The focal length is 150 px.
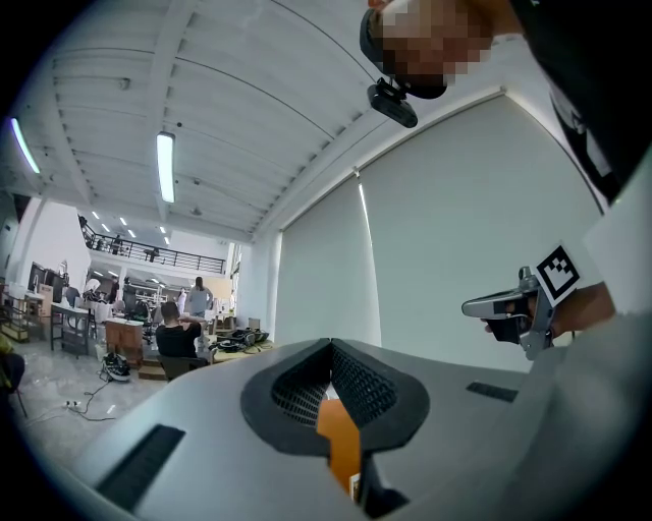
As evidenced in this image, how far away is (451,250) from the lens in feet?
2.76

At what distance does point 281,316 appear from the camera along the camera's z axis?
2.19 metres

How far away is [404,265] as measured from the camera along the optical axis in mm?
1069

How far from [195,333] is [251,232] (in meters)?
2.48

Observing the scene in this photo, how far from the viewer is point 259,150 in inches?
57.12

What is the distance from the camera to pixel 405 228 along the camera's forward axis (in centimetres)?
109.7

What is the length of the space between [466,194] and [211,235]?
380.4 cm

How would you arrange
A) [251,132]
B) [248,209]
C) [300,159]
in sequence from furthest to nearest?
[248,209] > [300,159] > [251,132]

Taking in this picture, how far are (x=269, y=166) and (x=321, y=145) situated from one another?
70.6 centimetres

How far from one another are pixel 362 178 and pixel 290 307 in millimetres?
1842

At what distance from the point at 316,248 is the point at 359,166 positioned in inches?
41.69

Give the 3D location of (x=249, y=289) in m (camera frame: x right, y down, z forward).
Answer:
(-1.651, 0.559, 2.939)

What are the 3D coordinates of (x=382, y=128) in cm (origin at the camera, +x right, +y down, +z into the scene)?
(49.9, -126.5, 114.5)

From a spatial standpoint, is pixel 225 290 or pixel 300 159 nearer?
pixel 300 159

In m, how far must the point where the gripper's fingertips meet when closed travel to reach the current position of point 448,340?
1.07

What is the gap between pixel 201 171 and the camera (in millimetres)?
1523

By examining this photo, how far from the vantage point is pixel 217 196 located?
6.686 feet

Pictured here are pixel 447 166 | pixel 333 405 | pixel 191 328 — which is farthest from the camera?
pixel 191 328

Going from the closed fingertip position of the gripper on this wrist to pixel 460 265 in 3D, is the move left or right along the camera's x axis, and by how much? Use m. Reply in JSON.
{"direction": "right", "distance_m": 0.808}

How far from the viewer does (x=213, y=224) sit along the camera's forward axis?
105.82 inches

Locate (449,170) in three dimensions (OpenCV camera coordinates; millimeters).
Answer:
(889, -683, 871)

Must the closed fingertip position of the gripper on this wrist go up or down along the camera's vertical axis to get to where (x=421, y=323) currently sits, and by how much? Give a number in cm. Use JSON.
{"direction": "down", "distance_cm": 35.7}

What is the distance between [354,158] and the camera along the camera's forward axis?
1.43 metres

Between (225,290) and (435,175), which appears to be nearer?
(435,175)

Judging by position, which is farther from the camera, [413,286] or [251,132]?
[251,132]

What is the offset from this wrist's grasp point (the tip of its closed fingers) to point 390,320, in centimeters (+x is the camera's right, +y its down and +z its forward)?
(44.9, 37.9, 96.3)

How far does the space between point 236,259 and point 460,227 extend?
5.07 metres
